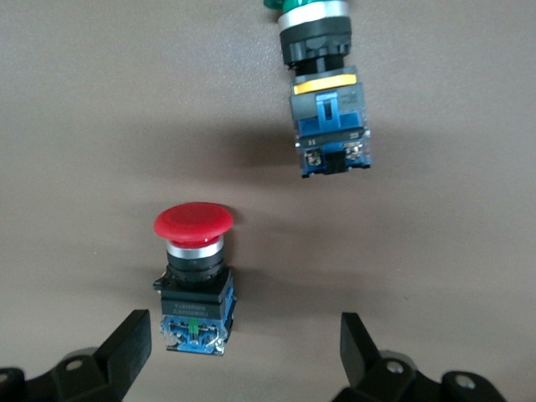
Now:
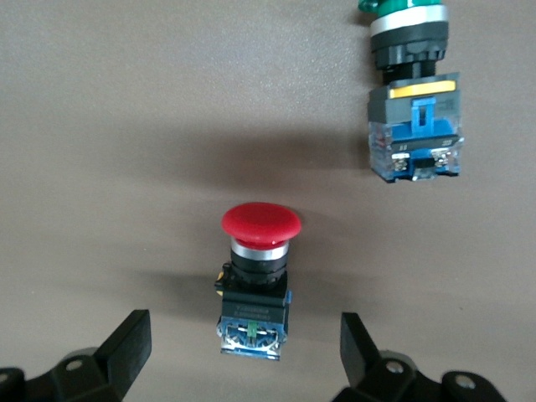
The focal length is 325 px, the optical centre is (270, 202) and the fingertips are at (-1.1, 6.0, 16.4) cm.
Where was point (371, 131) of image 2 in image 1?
[294, 127]
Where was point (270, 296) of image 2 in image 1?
[206, 293]
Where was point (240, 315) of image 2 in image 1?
[179, 313]
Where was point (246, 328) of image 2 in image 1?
[187, 325]
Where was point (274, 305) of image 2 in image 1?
[209, 301]
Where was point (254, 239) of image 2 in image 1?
[183, 238]
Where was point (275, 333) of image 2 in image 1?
[215, 329]
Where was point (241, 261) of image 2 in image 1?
[175, 261]
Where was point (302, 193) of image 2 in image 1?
[239, 191]
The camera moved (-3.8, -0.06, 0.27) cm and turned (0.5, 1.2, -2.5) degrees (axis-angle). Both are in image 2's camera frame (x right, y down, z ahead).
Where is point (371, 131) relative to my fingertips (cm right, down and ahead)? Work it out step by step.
Same point in image 1: (294, 127)
Lens distortion: small
Corrected for the turn = (294, 127) rotated by (-0.5, -1.2, 2.5) degrees = (290, 131)
Shift in x = 290 - 371 = -81 px
Pixels from centre = 290 - 270 = 20 px
Depth = (focal length * move right - pixels from centre * move ahead) / shift = (325 * (-3.8) - 20 * 0.27) / (-81) = (-1235 - 5.4) / (-81) = -1240.4 / (-81) = 15.3 cm
Right of the camera = (x - centre x) * depth / focal length = (371 - 270) * 15.3 / 325 = 4.8 cm
Down from the camera = (y - centre y) * depth / focal length = (131 - 202) * 15.3 / 325 = -3.3 cm
From the fingertips = (right, down, depth) - fingertips = (4.8, -3.3, 15.3) - (-1.1, 6.0, 16.4) = (5.9, -9.3, -1.1) cm
Between the fingers? no
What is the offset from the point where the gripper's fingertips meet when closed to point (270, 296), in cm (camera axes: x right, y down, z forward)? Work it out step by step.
Same point in image 1: (206, 293)
Lens distortion: small
Corrected for the turn = (206, 293) rotated by (-0.5, -1.2, 2.5) degrees = (195, 293)
Shift in x = 195 - 270 = -75 px
Pixels from centre = 195 - 270 = -75 px
Depth = (focal length * move right - pixels from centre * move ahead) / shift = (325 * (-3.8) - (-75) * 0.27) / (-75) = (-1235 - (-20.25)) / (-75) = -1214.75 / (-75) = 16.2 cm
Right of the camera = (x - centre x) * depth / focal length = (270 - 270) * 16.2 / 325 = 0.0 cm
Down from the camera = (y - centre y) * depth / focal length = (296 - 202) * 16.2 / 325 = 4.7 cm
From the fingertips = (right, down, depth) - fingertips = (0.0, 4.7, 16.2) - (-1.1, 6.0, 16.4) = (1.1, -1.3, -0.2) cm
Between the fingers? maybe
